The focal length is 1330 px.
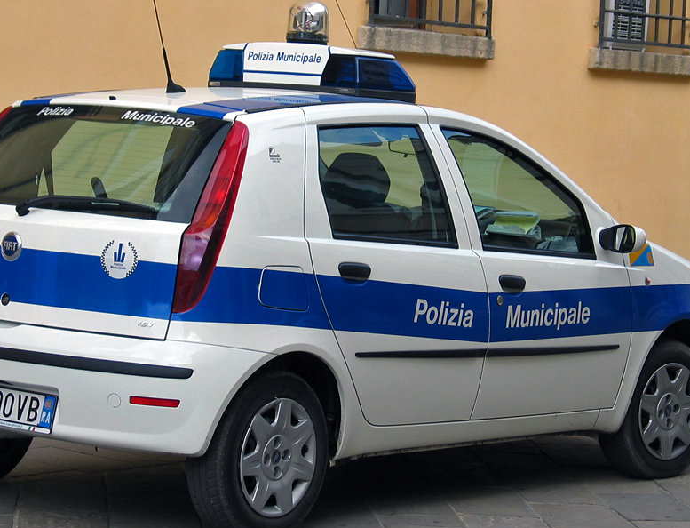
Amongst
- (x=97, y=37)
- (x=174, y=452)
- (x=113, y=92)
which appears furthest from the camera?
(x=97, y=37)

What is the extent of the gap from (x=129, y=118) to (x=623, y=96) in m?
6.77

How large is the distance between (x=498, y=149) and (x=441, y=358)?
3.40ft

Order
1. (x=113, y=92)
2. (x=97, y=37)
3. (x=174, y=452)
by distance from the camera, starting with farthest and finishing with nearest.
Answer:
(x=97, y=37) → (x=113, y=92) → (x=174, y=452)

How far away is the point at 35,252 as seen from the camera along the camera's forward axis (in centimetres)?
460

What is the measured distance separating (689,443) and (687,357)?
0.42 m

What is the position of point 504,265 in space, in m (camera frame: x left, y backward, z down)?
(-0.66, -5.48, 0.01)

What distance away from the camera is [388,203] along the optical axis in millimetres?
5168

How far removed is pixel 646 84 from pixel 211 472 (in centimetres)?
745

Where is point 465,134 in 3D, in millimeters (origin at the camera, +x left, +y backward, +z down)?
(-507, -5582, -543)

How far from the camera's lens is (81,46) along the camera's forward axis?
7.82 m

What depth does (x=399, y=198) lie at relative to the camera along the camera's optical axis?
522 centimetres

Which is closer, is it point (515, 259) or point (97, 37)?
point (515, 259)

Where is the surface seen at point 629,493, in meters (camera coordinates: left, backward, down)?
(-1.27, -6.01, 1.03)

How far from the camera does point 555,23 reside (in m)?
10.3

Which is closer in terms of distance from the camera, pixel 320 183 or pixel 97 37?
pixel 320 183

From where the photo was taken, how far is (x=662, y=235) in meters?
11.2

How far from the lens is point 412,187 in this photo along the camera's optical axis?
17.3ft

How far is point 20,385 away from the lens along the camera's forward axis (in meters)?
4.53

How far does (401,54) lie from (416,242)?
4.39 m

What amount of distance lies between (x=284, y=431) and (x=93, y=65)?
3.81 m

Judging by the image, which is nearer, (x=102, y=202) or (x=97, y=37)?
(x=102, y=202)

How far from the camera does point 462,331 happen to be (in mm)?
5286
